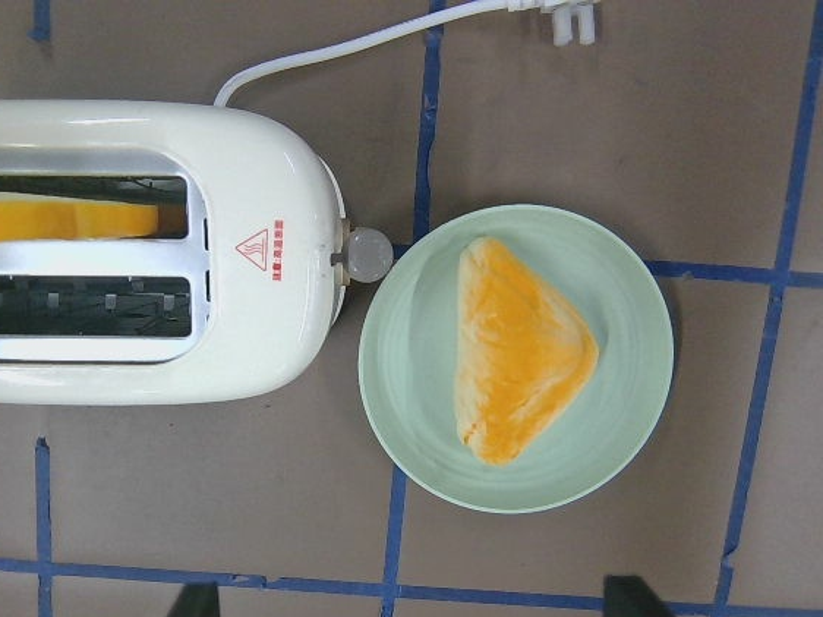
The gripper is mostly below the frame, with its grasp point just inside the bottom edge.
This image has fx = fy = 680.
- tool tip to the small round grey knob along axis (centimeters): 15.8
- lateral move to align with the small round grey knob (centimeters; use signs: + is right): -0.7
